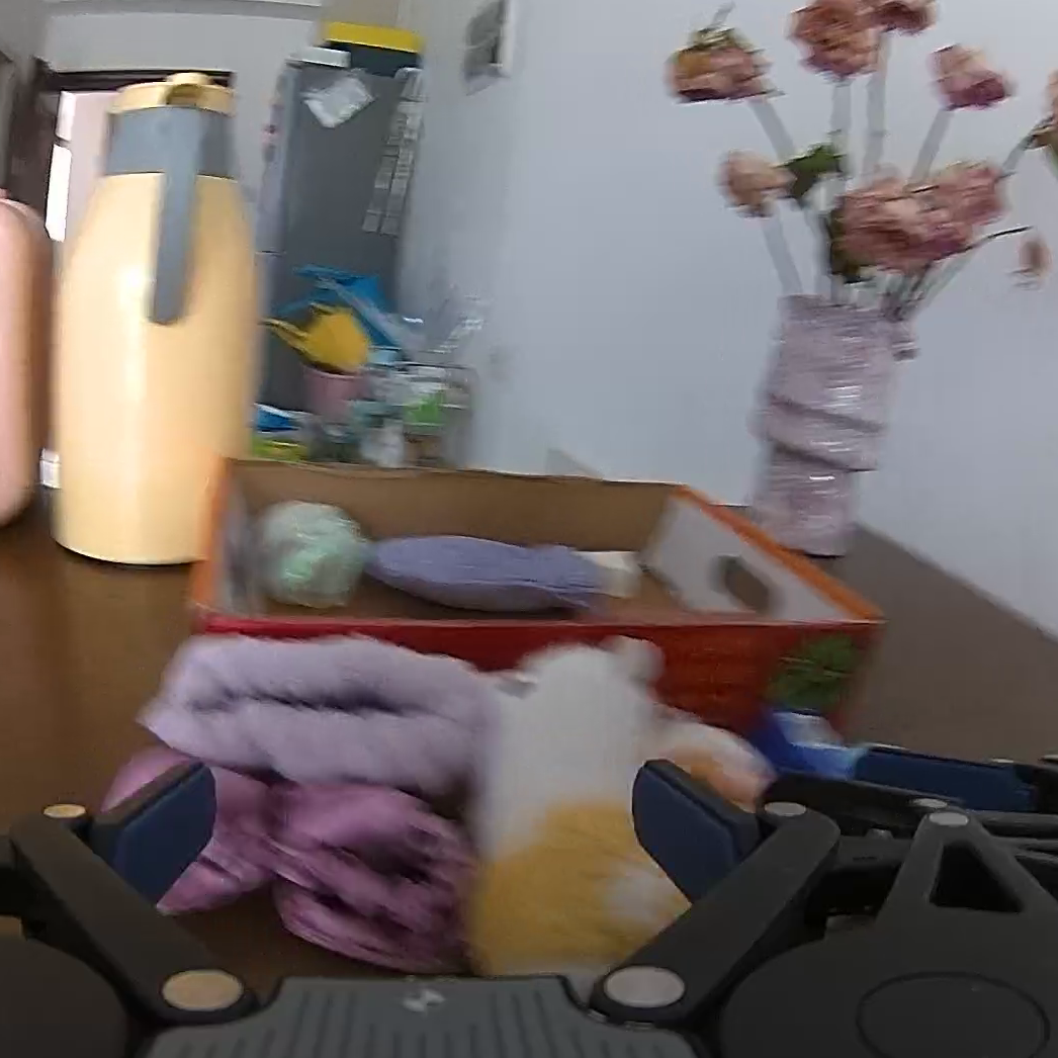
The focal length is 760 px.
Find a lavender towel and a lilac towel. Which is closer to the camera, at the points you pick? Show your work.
Lavender towel: at (451, 570), depth ~ 42.4 cm
Lilac towel: at (328, 708), depth ~ 22.7 cm
Depths: 22.7 < 42.4
Closer to the camera: lilac towel
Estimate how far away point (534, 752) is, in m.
0.212
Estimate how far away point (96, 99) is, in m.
3.741
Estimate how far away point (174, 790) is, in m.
0.117
